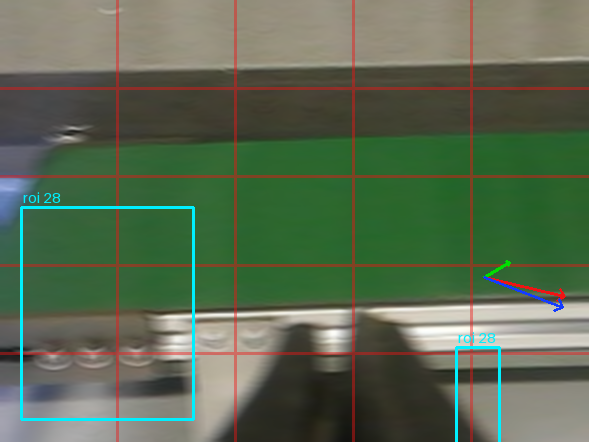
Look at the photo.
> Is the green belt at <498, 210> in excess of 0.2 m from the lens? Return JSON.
{"answer": true}
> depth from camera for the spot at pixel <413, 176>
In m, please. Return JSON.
{"answer_m": 0.423}
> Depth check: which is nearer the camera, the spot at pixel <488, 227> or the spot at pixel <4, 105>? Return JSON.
{"answer": "spot at pixel <488, 227>"}
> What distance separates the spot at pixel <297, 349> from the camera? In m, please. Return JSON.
{"answer_m": 0.111}
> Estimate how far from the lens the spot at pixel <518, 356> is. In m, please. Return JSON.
{"answer_m": 0.343}
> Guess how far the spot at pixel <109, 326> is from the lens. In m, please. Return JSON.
{"answer_m": 0.332}
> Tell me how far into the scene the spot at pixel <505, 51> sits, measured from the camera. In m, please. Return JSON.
{"answer_m": 0.503}
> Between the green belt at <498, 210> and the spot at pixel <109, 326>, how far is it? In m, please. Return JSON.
{"answer_m": 0.169}
